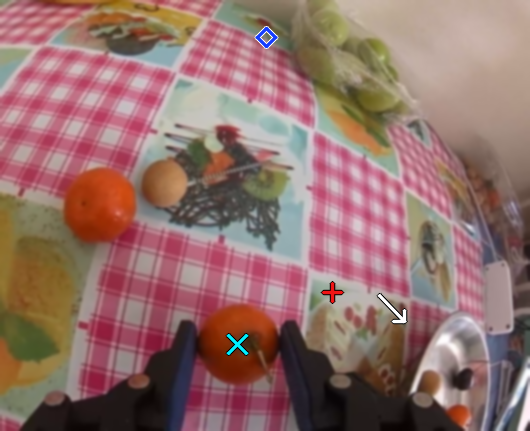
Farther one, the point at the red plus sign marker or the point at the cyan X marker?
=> The point at the red plus sign marker.
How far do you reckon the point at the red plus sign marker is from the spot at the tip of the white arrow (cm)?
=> 9.3 centimeters.
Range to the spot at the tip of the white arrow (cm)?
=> 21.9 centimeters.
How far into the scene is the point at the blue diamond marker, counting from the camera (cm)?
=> 28.5 centimeters.
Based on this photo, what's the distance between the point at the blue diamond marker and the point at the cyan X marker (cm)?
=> 31.9 centimeters.
